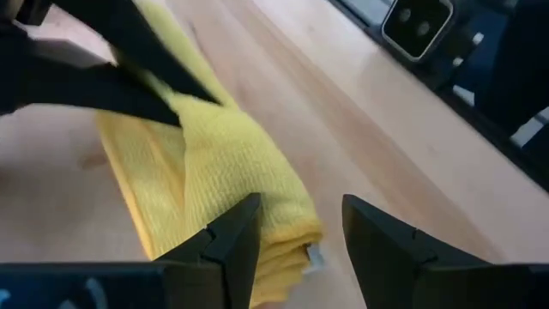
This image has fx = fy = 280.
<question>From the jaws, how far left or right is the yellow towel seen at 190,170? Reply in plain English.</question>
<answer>It comes to 4.6 centimeters to the left.</answer>
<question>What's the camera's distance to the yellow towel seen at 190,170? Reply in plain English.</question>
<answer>Maybe 11.6 centimeters.</answer>
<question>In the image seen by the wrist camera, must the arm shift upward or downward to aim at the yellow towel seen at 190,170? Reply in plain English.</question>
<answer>Move up in the image.</answer>
